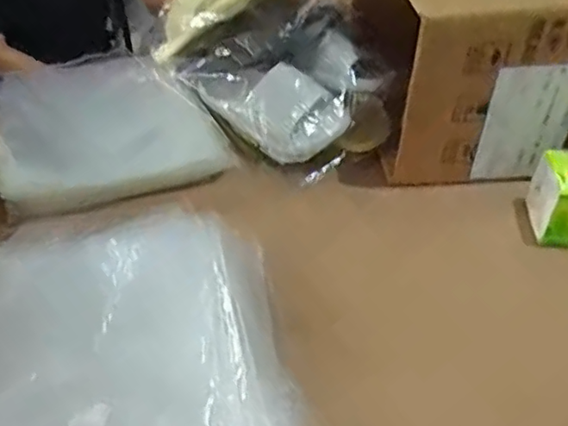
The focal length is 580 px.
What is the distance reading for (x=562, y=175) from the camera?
26.65 inches

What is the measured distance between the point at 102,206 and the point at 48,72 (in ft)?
1.11

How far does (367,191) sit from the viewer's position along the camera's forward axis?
0.82 meters

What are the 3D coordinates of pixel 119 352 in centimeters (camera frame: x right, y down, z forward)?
(-16.0, 13.6, 54.3)

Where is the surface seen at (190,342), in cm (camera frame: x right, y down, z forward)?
(-9.0, 12.3, 53.8)

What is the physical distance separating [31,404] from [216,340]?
0.18 metres

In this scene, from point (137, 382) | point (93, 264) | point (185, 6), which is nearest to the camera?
point (137, 382)

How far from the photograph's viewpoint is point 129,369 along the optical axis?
528 millimetres

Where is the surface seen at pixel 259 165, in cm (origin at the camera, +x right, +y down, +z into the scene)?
(-3.5, -6.6, 80.6)

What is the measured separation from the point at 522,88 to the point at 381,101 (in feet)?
0.59

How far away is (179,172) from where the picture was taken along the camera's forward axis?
2.609 ft

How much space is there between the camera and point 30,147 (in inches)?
32.21

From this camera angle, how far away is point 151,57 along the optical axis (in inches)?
37.62

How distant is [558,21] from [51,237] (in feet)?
2.05

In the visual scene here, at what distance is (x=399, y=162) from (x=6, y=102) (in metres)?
0.58

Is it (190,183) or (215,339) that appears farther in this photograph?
(190,183)

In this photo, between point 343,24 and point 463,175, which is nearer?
point 463,175

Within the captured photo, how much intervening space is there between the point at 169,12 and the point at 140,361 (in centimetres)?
55.2

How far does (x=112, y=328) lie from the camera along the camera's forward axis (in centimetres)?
56.1

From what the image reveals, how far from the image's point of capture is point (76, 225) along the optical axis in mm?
739

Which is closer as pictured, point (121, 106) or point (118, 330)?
point (118, 330)

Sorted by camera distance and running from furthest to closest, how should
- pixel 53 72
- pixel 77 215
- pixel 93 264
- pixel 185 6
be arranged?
1. pixel 53 72
2. pixel 185 6
3. pixel 77 215
4. pixel 93 264

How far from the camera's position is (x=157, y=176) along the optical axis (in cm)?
79.7
